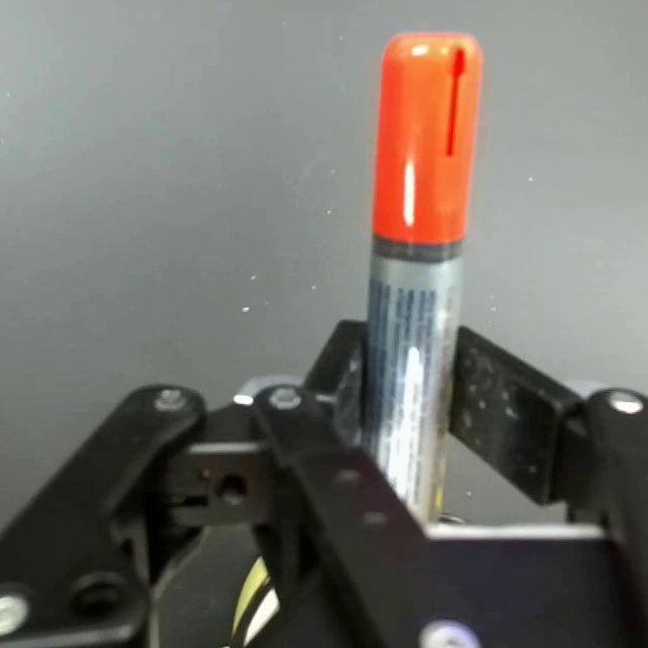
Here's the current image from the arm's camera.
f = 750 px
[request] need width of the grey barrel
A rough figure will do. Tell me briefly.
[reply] Something like 17 millimeters.
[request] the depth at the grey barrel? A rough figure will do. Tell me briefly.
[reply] Somewhere near 147 millimeters.
